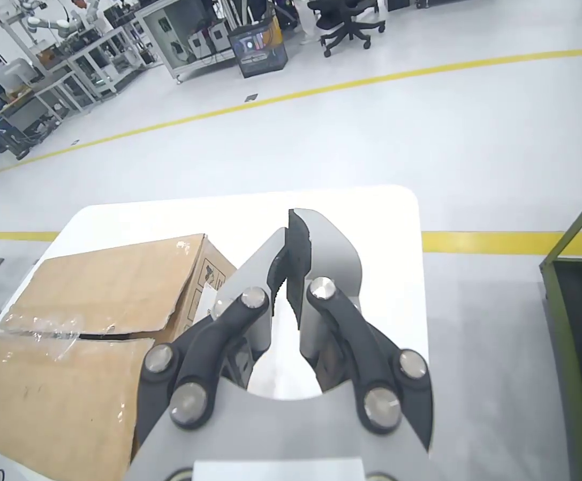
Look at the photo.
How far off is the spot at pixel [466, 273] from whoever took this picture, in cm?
91 centimeters
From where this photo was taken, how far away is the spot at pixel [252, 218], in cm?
54 centimeters
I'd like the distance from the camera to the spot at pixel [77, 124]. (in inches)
146 inches
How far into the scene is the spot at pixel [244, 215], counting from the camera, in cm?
55 centimeters
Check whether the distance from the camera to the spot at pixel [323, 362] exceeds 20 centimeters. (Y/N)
N
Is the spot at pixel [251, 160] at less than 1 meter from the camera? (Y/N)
N
